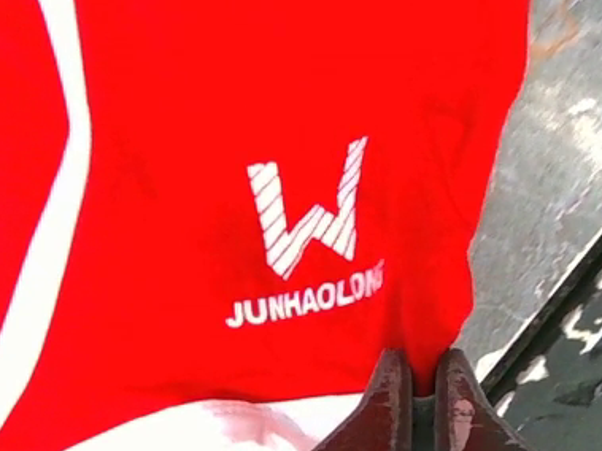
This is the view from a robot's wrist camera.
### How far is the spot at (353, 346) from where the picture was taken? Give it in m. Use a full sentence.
From where the picture was taken, the spot at (353, 346) is about 0.175 m away.

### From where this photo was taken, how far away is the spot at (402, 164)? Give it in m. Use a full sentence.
The estimated depth of the spot at (402, 164) from the camera is 0.168 m.

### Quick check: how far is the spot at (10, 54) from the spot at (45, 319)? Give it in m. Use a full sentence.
A string stretched from the spot at (10, 54) to the spot at (45, 319) would measure 0.069 m.

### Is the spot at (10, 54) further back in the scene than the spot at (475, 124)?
yes

